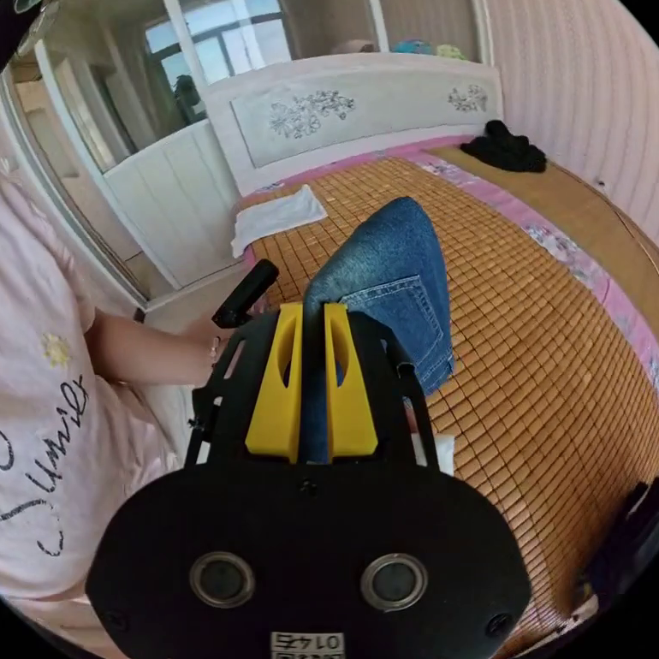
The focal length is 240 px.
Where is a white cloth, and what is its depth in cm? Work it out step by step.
Pixel: (276, 216)
Endpoints: (234, 236), (317, 199)
Span in pixels = √((317 − 234)² + (236 − 199)²) = 91 px
Physical span ≈ 33.6 cm
Distance from the camera = focal length × physical span / span in pixels = 240 × 33.6 / 91 = 88.6 cm
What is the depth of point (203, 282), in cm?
153.1
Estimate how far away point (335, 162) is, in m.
1.086
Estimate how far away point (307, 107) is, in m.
0.867
